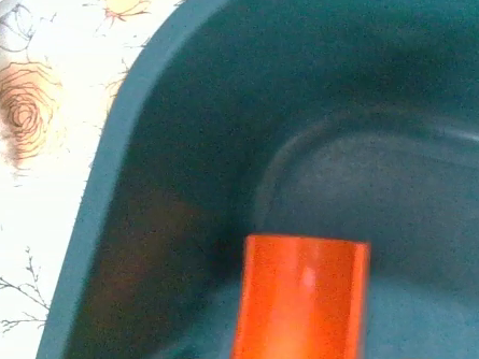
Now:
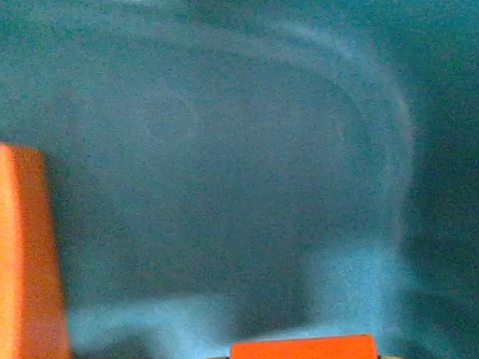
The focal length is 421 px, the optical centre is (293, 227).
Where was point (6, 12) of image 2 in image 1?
[382, 144]
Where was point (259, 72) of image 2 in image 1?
out of view
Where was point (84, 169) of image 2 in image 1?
[405, 269]
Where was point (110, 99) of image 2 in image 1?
[440, 217]
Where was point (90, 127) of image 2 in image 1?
[419, 237]
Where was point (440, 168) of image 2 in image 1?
out of view
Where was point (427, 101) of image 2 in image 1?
out of view
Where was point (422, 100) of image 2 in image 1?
out of view
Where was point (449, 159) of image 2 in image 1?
out of view
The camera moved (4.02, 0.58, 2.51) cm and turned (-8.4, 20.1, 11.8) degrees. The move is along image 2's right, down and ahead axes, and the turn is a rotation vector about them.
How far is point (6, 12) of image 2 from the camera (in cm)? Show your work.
Same point in image 1: (382, 144)
Lens distortion: small
Corrected for the turn = (382, 144) rotated by (8.4, -20.1, -11.8) degrees = (208, 76)
Disparity in x = 208 − 6 = 202 px
Pixels from centre = 208 − 293 = -85 px
Depth = (focal length × move right − pixels from centre × move ahead) ÷ disparity = (421 × 4.02 − (-85) × 2.51) ÷ 202 = (1692.42 − (-213.35)) ÷ 202 = 1905.77 ÷ 202 = 9.4 cm
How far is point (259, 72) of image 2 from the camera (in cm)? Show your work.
Same point in image 1: out of view, so can't triangulate
Depth by eye ≈ 10.8 cm
